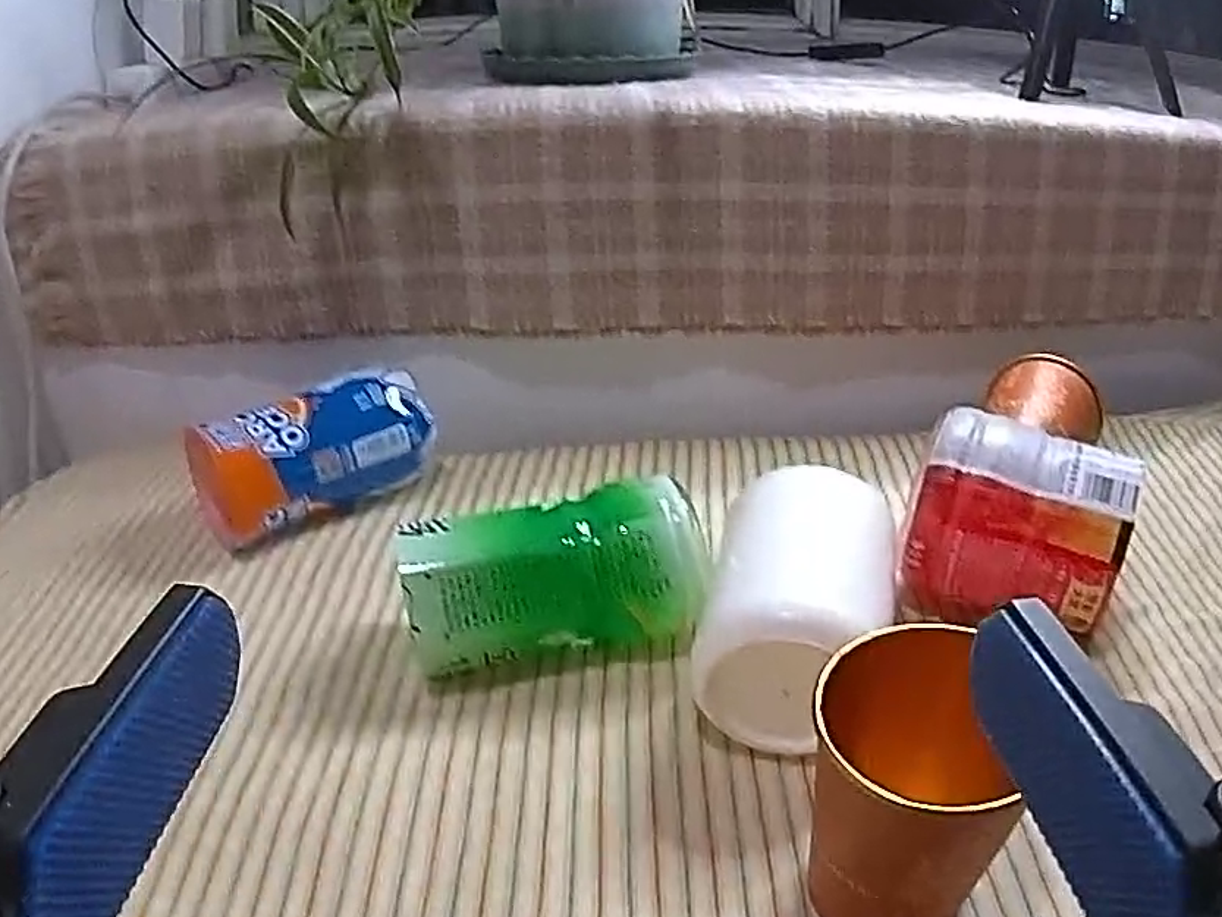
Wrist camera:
To slide the white cup away from the centre of the photo, which side of it should you push on, right or left? Answer: left
If the white cup is to end up where the red-labelled bottle at (1026, 521) is now, must it go right or left in the camera view? Answer: right
In photo terms, if a rope tied to the red-labelled bottle at (1026, 521) is pulled rightwards, does the red-labelled bottle at (1026, 521) move away from the centre or toward the centre? Answer: away from the centre
